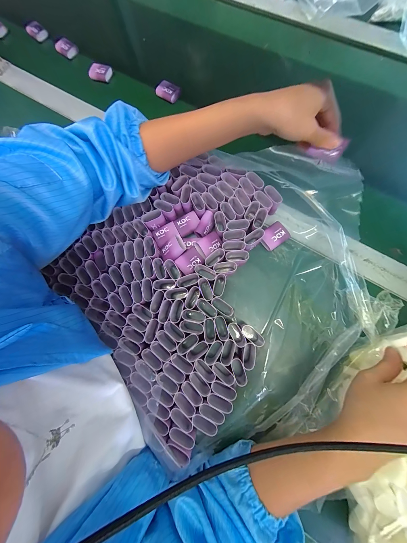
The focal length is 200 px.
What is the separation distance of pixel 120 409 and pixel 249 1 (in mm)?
841

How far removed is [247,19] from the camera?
484 millimetres

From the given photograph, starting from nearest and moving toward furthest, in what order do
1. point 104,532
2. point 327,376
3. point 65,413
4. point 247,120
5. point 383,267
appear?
point 104,532
point 65,413
point 247,120
point 327,376
point 383,267

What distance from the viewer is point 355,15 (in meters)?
0.403

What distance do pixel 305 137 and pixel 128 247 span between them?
293 millimetres

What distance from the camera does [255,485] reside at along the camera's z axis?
0.760 feet

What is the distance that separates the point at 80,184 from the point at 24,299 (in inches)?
5.25

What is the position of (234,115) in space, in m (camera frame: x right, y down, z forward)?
(0.036, -0.184, 0.232)

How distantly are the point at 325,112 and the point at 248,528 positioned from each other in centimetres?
48.0

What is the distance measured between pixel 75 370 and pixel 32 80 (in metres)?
0.683

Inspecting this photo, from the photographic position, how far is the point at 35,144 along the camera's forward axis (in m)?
0.201

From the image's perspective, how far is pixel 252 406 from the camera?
0.272 meters

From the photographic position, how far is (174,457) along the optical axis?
0.262 meters

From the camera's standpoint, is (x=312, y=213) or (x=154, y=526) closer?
(x=154, y=526)

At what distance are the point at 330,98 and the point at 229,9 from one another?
0.504 metres

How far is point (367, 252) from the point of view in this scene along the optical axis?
1.076 ft

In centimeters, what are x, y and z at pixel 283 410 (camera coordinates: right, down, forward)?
(10.9, 18.7, 27.9)

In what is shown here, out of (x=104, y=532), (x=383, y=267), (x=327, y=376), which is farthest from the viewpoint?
(x=383, y=267)

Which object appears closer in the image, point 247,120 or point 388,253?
point 247,120

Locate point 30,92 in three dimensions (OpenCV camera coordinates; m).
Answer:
(-0.433, -0.451, 0.487)

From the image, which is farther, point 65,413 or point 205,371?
point 205,371

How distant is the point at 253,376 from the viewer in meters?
0.282

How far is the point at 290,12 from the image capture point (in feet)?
1.454
